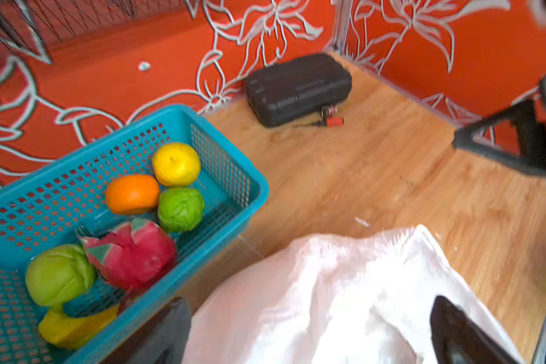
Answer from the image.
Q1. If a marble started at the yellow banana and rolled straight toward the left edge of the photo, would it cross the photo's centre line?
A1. no

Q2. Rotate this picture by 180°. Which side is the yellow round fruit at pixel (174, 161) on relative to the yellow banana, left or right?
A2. left

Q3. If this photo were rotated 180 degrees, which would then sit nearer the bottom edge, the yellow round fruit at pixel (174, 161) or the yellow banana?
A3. the yellow round fruit

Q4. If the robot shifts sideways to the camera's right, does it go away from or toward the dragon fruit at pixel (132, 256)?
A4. away from

